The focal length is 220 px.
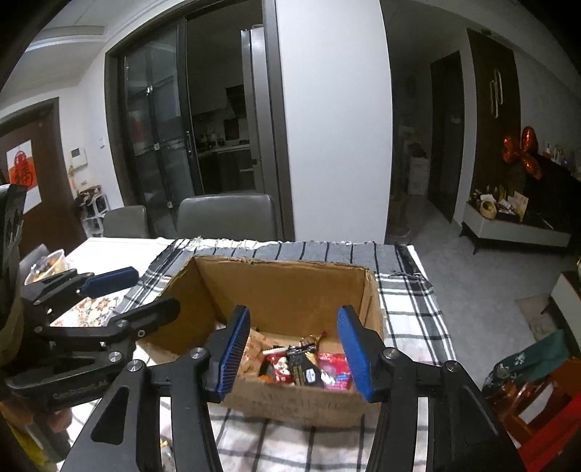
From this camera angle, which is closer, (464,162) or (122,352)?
(122,352)

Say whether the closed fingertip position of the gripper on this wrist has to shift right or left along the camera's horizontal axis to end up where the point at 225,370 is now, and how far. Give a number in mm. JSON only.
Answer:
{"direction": "left", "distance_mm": 27}

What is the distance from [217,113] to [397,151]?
115.86 inches

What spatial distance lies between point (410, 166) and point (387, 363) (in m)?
3.406

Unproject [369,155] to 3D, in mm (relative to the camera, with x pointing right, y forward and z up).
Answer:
(421, 1122, 527)

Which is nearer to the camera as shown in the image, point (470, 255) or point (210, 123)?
point (470, 255)

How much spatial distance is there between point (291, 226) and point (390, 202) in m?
0.658

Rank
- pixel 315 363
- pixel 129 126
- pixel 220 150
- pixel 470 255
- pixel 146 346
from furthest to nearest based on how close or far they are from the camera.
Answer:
pixel 220 150 → pixel 470 255 → pixel 129 126 → pixel 315 363 → pixel 146 346

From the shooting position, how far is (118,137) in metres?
1.312

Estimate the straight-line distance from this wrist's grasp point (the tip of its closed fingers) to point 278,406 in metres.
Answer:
0.113

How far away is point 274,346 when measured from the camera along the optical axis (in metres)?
0.309

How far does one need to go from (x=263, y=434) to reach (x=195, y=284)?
8.74 inches

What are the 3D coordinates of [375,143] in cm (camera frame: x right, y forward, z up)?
(45.0, 107.7, 58.5)

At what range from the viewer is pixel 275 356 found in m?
0.277

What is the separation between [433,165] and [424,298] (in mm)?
3075

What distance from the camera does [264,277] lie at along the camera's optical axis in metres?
0.275

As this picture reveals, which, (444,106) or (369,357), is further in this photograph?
(444,106)

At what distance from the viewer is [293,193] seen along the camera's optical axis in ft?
4.392

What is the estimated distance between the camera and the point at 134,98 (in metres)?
1.156

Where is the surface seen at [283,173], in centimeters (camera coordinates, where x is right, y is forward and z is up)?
(-6.1, 128.1, 45.5)

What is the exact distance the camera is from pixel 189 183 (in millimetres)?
1534

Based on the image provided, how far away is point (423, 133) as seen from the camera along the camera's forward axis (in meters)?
2.549

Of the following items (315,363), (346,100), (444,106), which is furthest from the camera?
(444,106)

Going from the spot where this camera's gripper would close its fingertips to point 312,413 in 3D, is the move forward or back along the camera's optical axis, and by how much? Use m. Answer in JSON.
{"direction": "forward", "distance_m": 0.035}

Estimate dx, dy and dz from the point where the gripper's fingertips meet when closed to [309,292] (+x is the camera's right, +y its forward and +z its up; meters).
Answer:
(0.018, 0.144, -0.015)

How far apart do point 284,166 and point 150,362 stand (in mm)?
1195

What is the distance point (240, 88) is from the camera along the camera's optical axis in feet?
8.939
